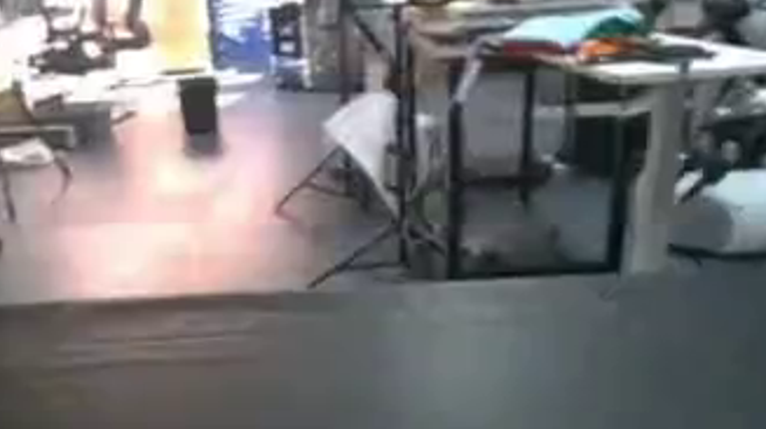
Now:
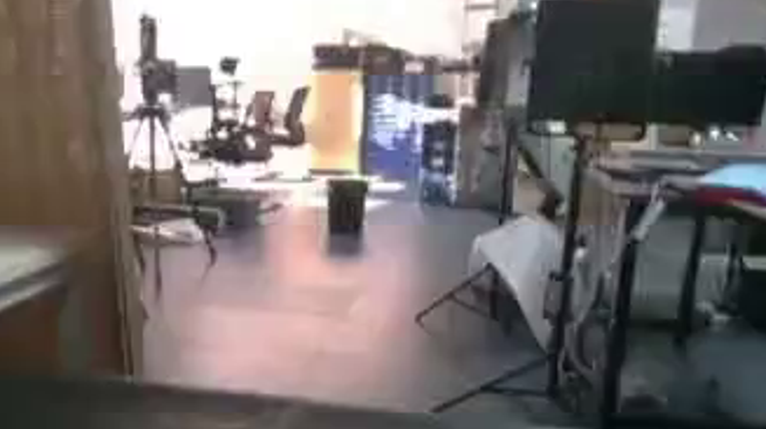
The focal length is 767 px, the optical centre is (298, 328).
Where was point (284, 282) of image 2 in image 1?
[145, 191]
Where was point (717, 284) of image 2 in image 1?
[558, 136]
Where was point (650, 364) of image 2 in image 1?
[495, 221]
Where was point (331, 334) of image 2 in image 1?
[194, 236]
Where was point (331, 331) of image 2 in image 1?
[193, 234]
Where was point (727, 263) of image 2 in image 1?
[563, 114]
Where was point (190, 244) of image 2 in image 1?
[41, 166]
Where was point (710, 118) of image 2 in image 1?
out of view
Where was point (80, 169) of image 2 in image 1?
out of view
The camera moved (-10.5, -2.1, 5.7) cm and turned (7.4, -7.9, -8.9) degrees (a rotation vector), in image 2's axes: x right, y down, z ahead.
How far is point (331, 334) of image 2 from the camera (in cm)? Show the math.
Same point in image 1: (194, 236)
Lens distortion: small
With the camera's turn undone = (194, 236) rotated by (-7.4, 7.9, 8.9) degrees = (308, 329)
Shift in x = 308 − 331 = -23 px
Pixels from centre = 308 − 298 = 10 px
Depth = (focal length × move right − pixels from centre × move ahead) / shift = (767 × (-10.5) − 10 × 5.7) / (-23) = (-8053.5 − 57) / (-23) = -8110.5 / (-23) = 352.6 cm
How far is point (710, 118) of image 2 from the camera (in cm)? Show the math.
Same point in image 1: out of view, so can't triangulate
Depth by eye ≈ 405.7 cm
